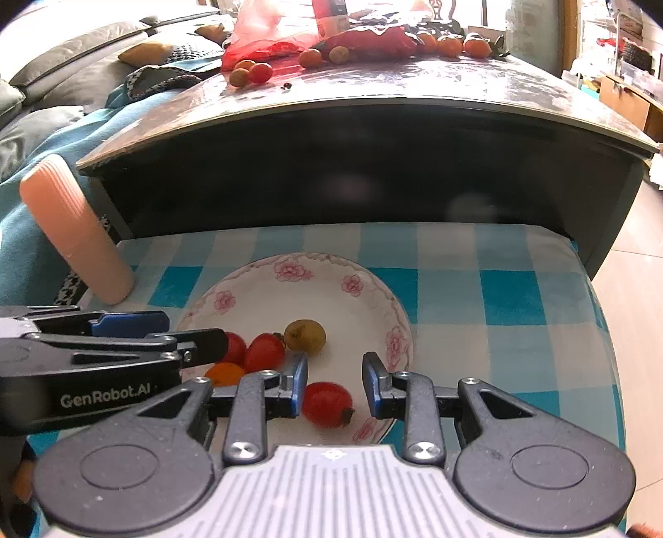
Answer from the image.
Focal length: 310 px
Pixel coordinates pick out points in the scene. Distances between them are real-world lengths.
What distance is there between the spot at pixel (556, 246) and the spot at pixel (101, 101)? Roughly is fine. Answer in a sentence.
The segment joining the spot at pixel (556, 246) and the spot at pixel (101, 101) has a length of 127 cm.
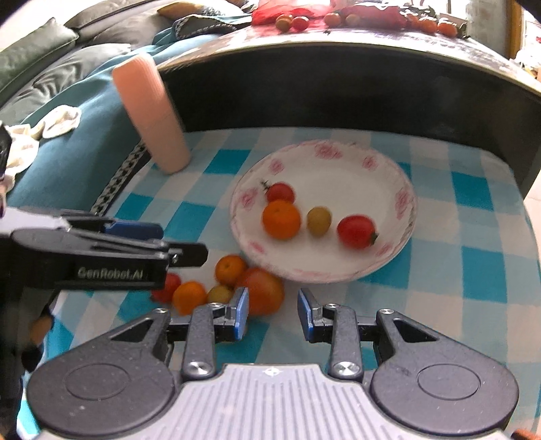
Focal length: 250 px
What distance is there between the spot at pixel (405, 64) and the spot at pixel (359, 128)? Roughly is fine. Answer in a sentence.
The segment joining the spot at pixel (405, 64) and the spot at pixel (359, 128) has a length of 12 cm.
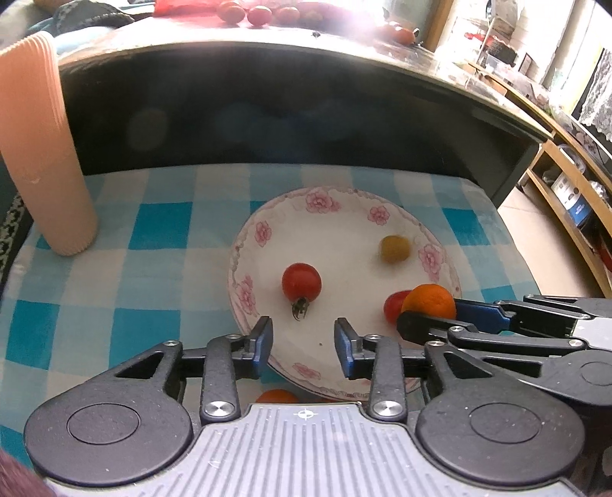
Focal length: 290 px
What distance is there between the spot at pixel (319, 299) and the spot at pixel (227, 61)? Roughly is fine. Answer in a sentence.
The segment joining the spot at pixel (319, 299) and the spot at pixel (227, 61) has a length of 21 cm.
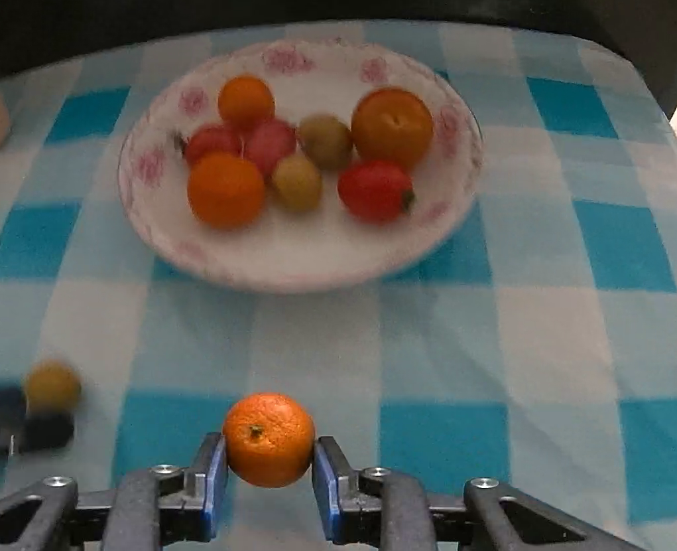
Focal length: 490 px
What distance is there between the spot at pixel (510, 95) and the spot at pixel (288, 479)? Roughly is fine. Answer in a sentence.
The segment joining the spot at pixel (510, 95) and the spot at pixel (288, 479) has a length of 28 cm.
